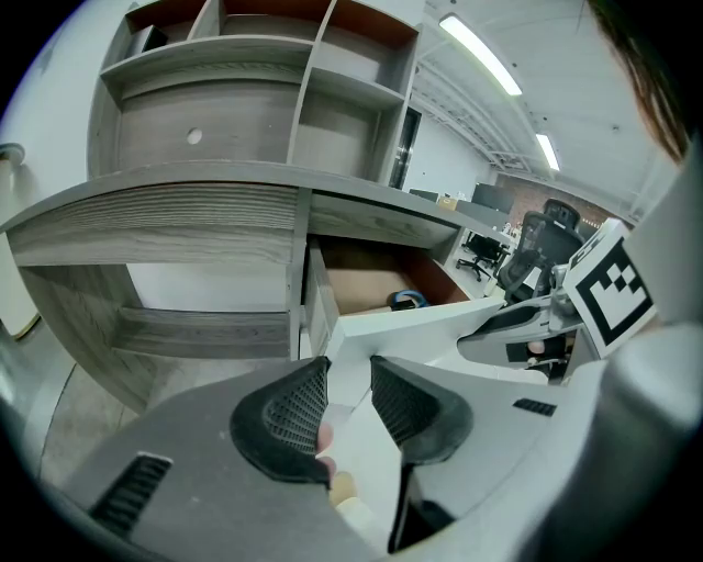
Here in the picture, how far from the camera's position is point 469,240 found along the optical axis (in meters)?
2.246

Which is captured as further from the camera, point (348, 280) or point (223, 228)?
point (348, 280)

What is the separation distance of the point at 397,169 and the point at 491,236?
11.557ft

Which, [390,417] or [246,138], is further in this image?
[246,138]

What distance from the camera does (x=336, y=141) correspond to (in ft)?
1.338

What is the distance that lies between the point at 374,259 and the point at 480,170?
5.357m

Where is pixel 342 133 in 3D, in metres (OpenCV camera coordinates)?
(-0.020, -0.431, 0.399)

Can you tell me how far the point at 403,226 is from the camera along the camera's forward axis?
0.608 feet

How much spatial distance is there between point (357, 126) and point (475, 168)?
485.1 centimetres

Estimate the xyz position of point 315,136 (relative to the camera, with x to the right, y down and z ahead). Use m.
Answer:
(-0.095, -0.407, 0.385)

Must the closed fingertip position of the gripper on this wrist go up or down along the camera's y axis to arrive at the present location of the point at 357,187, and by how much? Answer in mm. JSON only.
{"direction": "up", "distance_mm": 110}

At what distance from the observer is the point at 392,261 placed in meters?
0.278

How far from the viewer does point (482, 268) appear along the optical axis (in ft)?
8.203

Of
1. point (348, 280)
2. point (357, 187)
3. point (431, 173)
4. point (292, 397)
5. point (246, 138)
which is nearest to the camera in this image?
point (292, 397)

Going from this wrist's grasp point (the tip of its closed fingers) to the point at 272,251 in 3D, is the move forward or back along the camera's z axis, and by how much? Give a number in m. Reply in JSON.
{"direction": "forward", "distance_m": 0.031}

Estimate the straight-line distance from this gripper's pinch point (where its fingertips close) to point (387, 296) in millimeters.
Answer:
124

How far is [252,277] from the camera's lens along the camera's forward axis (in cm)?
39.5

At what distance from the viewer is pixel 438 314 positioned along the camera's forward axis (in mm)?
116

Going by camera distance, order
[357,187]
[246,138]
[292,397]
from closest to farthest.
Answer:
[292,397], [357,187], [246,138]

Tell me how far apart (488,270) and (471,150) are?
120.91 inches

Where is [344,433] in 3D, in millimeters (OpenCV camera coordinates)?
(-16, 550, 463)

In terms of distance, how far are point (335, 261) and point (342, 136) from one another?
433 mm

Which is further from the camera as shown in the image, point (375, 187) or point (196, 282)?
point (196, 282)

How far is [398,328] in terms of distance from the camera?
0.338 ft

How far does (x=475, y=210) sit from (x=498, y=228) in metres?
0.412

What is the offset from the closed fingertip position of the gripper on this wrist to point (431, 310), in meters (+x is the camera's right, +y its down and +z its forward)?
(0.054, -0.030, 0.006)

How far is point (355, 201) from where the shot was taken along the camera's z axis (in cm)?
14.5
